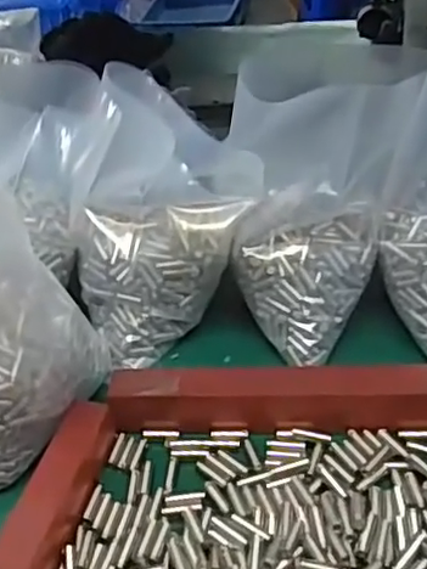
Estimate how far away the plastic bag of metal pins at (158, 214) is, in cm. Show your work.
Edges: (176, 101), (114, 368)
True size ≈ 21.0 cm
Size in pixels = √((176 − 114)² + (368 − 101)²) = 274 px
Focal length ≈ 710 px
Distance = focal length × true size / size in pixels = 710 × 21.0 / 274 = 54.4 cm
